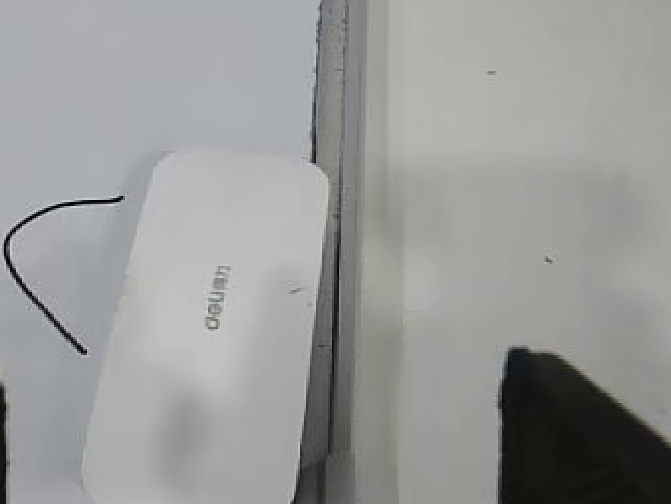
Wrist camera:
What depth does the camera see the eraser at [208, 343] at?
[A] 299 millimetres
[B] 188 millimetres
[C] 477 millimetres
A
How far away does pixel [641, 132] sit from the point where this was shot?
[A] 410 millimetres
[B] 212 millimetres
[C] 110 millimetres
A
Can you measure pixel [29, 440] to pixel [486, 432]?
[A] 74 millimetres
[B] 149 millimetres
B
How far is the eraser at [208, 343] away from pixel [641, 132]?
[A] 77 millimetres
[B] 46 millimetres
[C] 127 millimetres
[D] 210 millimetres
D
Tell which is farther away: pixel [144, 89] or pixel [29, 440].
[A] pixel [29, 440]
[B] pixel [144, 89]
B
